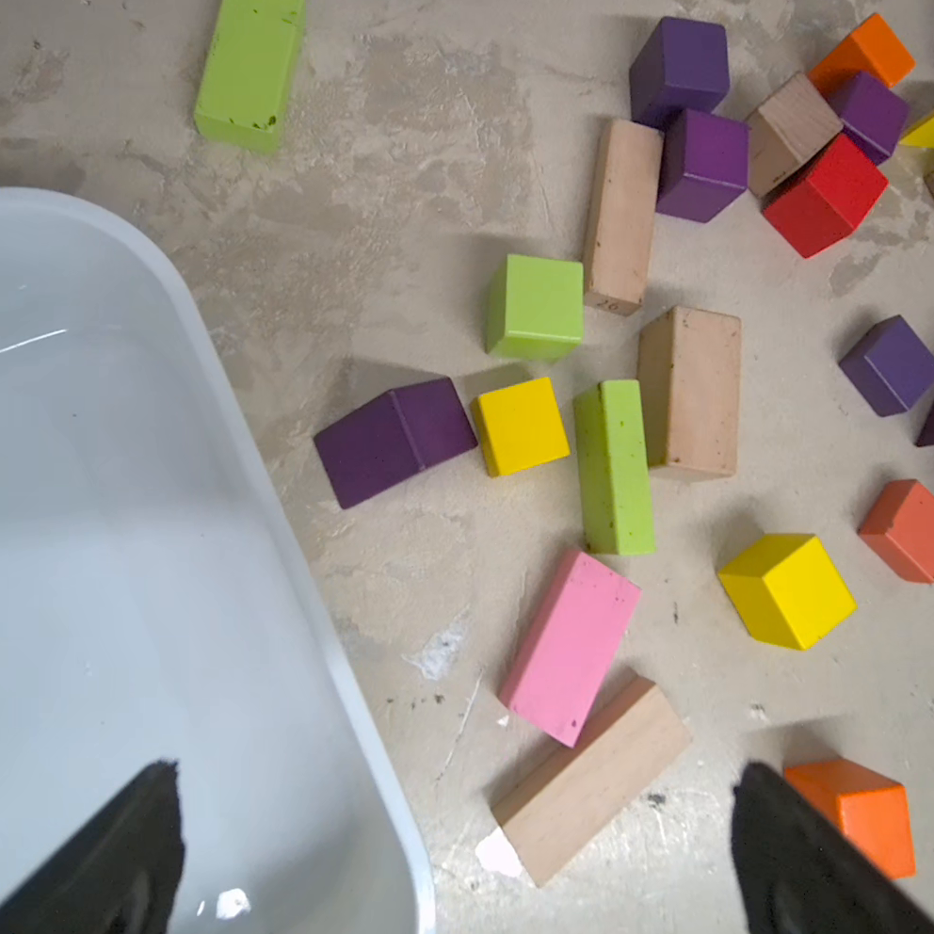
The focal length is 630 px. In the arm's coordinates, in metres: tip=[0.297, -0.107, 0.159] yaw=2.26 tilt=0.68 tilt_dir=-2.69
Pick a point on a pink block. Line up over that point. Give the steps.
Pink block: pixel (587, 607)
Spot straight below the gripper: (389, 657)
Offset right in the picture ≈ 0.072 m
Offset up in the picture ≈ 0.016 m
Picture right, in the arm's axes = (cos(yaw), sin(yaw)) = (cos(2.26), sin(2.26)) = (-0.636, 0.772)
Picture up, in the arm's axes = (-sin(yaw), cos(yaw)) = (-0.772, -0.636)
Move = offset right × picture right + offset up × picture up = 0.072 × (-0.636, 0.772) + 0.016 × (-0.772, -0.636) = (-0.058, 0.045) m
Target = tip + move = (0.297, -0.107) + (-0.058, 0.045) = (0.239, -0.062) m
Distance to move = √((-0.058)² + 0.045²) = 0.073 m
Lined up already (within 0.02 m)? 0.073 ≥ 0.02, so no
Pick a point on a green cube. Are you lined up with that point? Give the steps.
Green cube: pixel (242, 102)
Spot straight below the gripper: (389, 657)
Offset right in the picture ≈ -0.058 m
Offset up in the picture ≈ 0.189 m
Picture right, in the arm's axes = (cos(yaw), sin(yaw)) = (cos(2.26), sin(2.26)) = (-0.636, 0.772)
Picture up, in the arm's axes = (-sin(yaw), cos(yaw)) = (-0.772, -0.636)
Move = offset right × picture right + offset up × picture up = -0.058 × (-0.636, 0.772) + 0.189 × (-0.772, -0.636) = (-0.109, -0.165) m
Target = tip + move = (0.297, -0.107) + (-0.109, -0.165) = (0.188, -0.272) m
Distance to move = √((-0.109)² + (-0.165)²) = 0.198 m
Lined up (within 0.02 m)? 0.198 ≥ 0.02, so no
